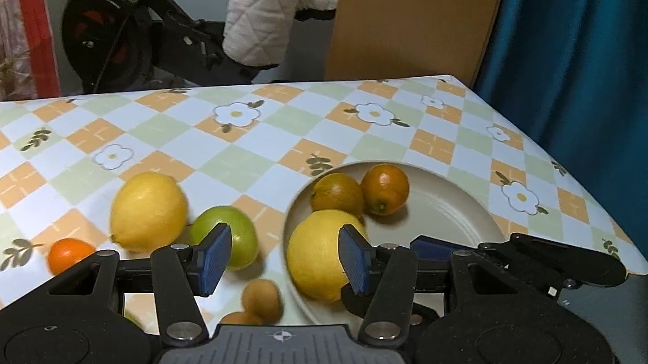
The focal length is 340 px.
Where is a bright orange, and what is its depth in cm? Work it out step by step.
Location: (385, 189)
Opposite edges: (380, 164), (391, 214)
Size in pixels = sqrt((391 - 380)^2 + (214 - 164)^2) = 51 px
Actual size ≈ 4.3 cm
Distance = focal length * actual size / size in pixels = 340 * 4.3 / 51 = 28.7 cm
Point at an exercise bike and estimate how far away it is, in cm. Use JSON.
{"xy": [128, 18], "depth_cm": 99.3}
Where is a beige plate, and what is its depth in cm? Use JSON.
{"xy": [440, 212], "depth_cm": 28.8}
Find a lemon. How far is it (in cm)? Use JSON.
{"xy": [320, 255], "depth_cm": 19.8}
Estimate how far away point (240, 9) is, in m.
0.74
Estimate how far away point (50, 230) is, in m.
0.24
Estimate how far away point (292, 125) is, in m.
0.40
